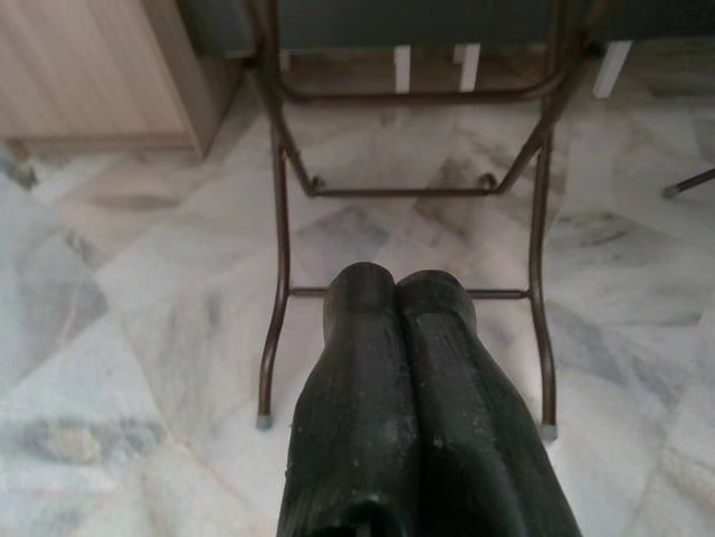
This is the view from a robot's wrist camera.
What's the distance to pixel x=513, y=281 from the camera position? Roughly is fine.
around 93 centimetres
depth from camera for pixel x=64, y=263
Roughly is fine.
around 104 centimetres
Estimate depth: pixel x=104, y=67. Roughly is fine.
around 107 centimetres
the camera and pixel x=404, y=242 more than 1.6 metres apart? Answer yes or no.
no
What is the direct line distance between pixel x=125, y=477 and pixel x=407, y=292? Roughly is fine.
around 82 centimetres
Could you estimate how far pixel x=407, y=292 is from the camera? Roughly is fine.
around 9 centimetres
